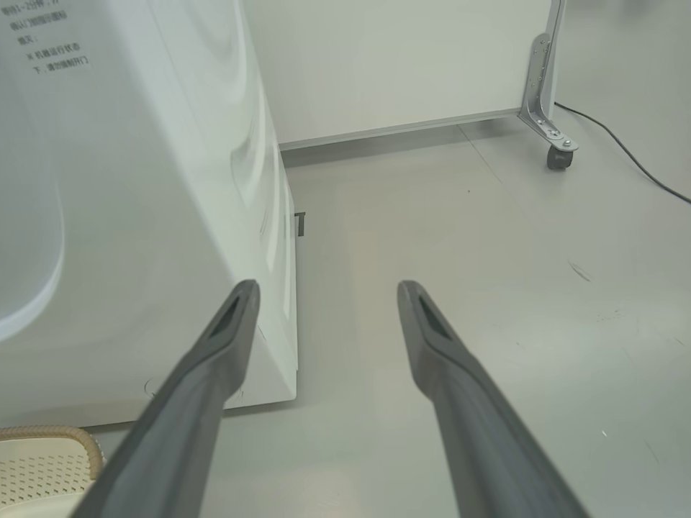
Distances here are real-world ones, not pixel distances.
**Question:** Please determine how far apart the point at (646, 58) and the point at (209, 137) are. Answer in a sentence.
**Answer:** A straight line from the point at (646, 58) to the point at (209, 137) would be 140.2 cm long.

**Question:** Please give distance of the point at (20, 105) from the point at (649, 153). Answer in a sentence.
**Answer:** The real-world distance between the point at (20, 105) and the point at (649, 153) is approximately 99.2 cm.

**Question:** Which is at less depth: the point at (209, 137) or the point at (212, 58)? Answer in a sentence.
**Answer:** Looking at the point at (209, 137) and the point at (212, 58), what sits nearer the lens is the point at (209, 137).

